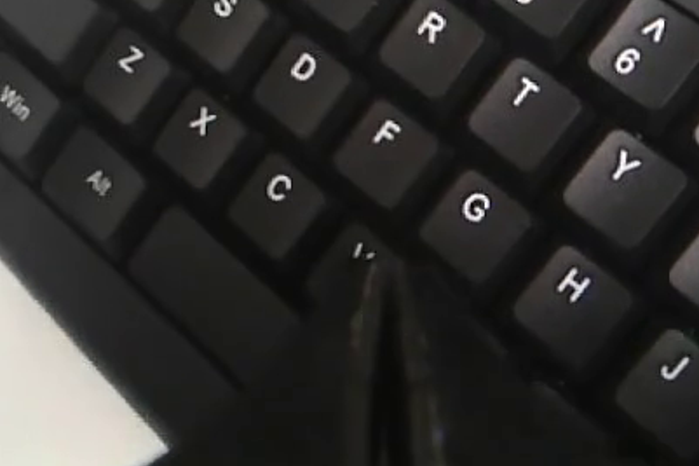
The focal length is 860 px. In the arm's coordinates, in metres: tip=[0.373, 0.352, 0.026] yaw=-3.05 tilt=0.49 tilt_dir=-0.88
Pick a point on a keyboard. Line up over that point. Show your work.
Keyboard: pixel (269, 16)
Spot straight below the gripper: (418, 339)
Offset right in the image ≈ -0.029 m
Offset up in the image ≈ 0.053 m
Image right, in the arm's axes = (cos(yaw), sin(yaw)) = (cos(-3.05), sin(-3.05)) = (-0.996, -0.091)
Image up, in the arm's axes = (-sin(yaw), cos(yaw)) = (0.091, -0.996)
Move = offset right * image right + offset up * image up = -0.029 * (-0.996, -0.091) + 0.053 * (0.091, -0.996) = (0.034, -0.050) m
Target = tip + move = (0.373, 0.352) + (0.034, -0.050) = (0.407, 0.302) m
Distance to move = sqrt(0.034^2 + (-0.050)^2) = 0.060 m
Lined up to begin with (within 0.02 m)? 0.060 >= 0.02, so no
